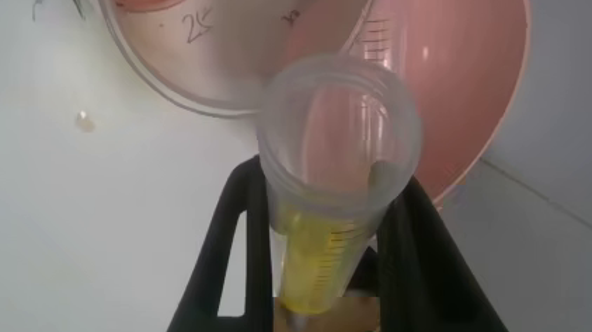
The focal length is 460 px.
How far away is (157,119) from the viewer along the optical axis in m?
0.236

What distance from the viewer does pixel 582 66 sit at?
303 mm

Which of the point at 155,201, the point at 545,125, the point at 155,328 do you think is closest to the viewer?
the point at 155,201

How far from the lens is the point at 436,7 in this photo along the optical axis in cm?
25.7

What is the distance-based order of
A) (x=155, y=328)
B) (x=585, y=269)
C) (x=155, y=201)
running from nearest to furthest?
(x=155, y=201) → (x=155, y=328) → (x=585, y=269)

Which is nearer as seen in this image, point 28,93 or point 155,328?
point 28,93

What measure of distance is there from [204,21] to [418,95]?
5.70 inches

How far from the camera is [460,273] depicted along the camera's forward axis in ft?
0.289

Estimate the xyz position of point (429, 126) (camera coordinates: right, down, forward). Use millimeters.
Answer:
(86, -25, 296)

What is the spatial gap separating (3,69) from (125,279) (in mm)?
145

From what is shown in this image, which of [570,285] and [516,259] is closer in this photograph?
[570,285]

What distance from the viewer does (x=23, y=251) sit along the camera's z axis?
0.756 ft

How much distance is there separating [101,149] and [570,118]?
31.4 centimetres

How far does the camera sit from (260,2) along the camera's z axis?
9.19 inches

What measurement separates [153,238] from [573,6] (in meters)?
0.293

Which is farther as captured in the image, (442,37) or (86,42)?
(442,37)

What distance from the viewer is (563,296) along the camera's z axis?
0.442 m

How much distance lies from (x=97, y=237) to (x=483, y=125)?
23.6cm

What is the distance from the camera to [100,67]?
0.679ft

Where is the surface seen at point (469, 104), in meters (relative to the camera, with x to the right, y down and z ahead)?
(0.106, -0.037, 0.283)

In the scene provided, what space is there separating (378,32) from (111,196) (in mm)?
173

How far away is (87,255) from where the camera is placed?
254 mm

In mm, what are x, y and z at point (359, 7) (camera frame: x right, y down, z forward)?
(25, -63, 187)
